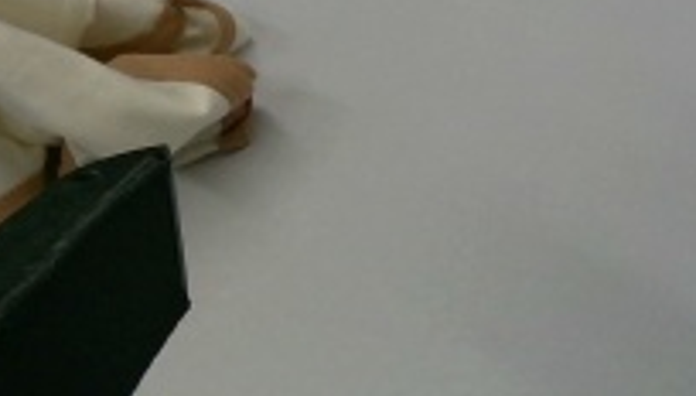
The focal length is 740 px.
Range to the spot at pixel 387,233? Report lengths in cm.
24.8 centimetres
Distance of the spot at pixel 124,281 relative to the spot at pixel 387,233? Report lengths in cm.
17.0 centimetres
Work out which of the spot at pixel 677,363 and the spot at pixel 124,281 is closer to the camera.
the spot at pixel 124,281
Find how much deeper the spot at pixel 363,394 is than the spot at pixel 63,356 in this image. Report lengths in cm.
14.4 centimetres
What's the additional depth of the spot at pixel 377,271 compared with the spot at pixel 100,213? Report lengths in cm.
16.2 centimetres
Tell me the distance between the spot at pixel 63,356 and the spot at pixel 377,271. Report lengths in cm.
17.1 centimetres
